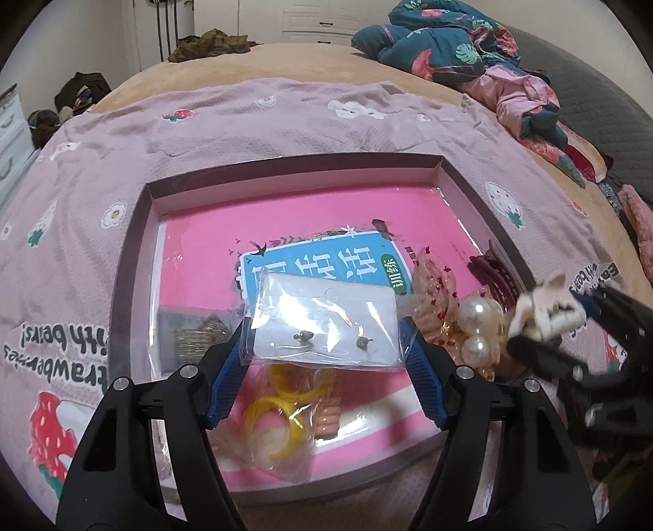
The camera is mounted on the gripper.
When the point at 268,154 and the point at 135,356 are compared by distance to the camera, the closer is the point at 135,356.
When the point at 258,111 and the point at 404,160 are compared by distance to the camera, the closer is the point at 404,160.
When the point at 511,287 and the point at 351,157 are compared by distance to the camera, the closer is the point at 511,287.
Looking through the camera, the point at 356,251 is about 192 mm away.
